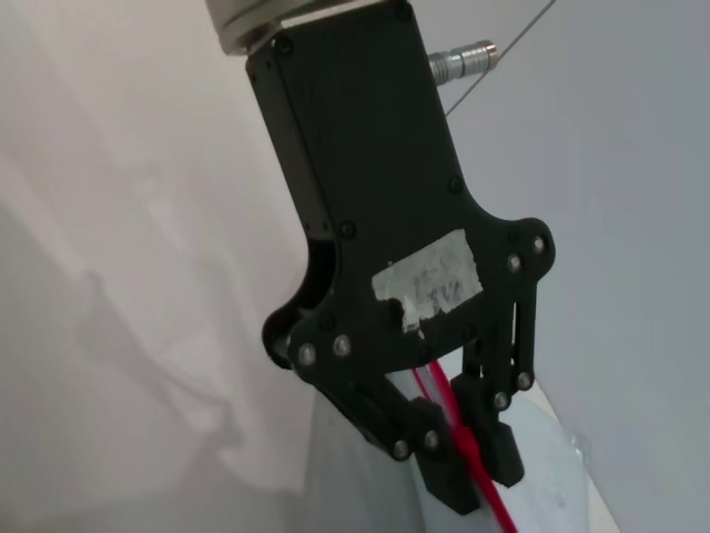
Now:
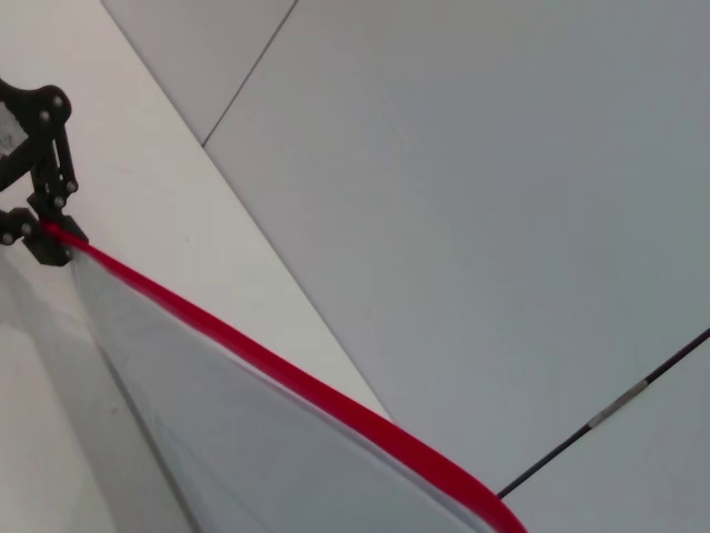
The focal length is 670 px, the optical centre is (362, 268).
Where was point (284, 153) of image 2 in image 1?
[514, 161]
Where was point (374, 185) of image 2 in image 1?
[621, 209]
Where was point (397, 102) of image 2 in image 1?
[667, 119]
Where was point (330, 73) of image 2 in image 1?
[585, 80]
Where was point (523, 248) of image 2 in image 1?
out of view
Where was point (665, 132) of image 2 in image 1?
out of view
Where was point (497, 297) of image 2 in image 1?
out of view
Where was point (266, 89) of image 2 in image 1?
[505, 91]
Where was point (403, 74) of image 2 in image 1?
[680, 89]
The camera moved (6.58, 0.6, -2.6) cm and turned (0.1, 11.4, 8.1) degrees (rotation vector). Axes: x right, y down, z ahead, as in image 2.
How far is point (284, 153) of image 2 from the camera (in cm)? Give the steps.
In image 1: (514, 161)
Lens distortion: small
Without the rotation = (514, 161) rotated by (-0.1, -11.4, -8.1) degrees = (363, 154)
Shift in x = 363 - 284 = 79 px
Pixels from centre = 363 - 362 = 1 px
Depth = (focal length * move right - pixels from centre * move ahead) / shift = (670 * 6.58 - 1 * (-2.6)) / 79 = (4408.6 - (-2.6)) / 79 = 4411.2 / 79 = 55.8 cm
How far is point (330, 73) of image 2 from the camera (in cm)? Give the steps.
In image 1: (585, 80)
Lens distortion: small
Without the rotation = (585, 80) rotated by (-0.1, -11.4, -8.1) degrees = (418, 70)
Shift in x = 418 - 330 = 88 px
Pixels from centre = 418 - 362 = 56 px
Depth = (focal length * move right - pixels from centre * move ahead) / shift = (670 * 6.58 - 56 * (-2.6)) / 88 = (4408.6 - (-145.6)) / 88 = 4554.2 / 88 = 51.8 cm
